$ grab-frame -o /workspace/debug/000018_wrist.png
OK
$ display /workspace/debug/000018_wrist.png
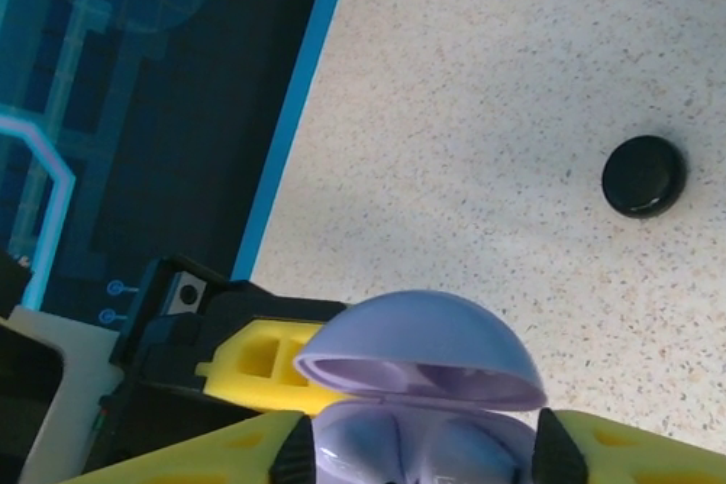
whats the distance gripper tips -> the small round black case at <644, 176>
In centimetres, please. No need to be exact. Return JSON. {"answer_cm": 27}
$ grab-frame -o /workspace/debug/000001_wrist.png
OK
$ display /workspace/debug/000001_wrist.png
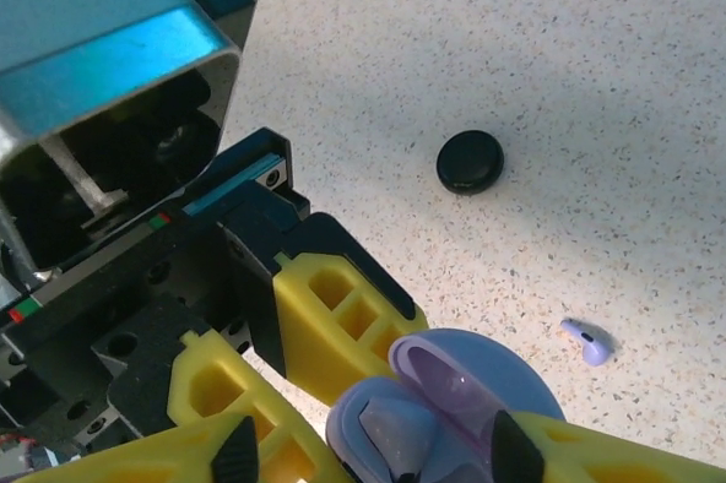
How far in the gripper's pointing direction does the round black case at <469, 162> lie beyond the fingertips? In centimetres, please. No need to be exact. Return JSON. {"answer_cm": 27}
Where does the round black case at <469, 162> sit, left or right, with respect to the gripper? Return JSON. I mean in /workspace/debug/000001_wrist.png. {"answer": "right"}
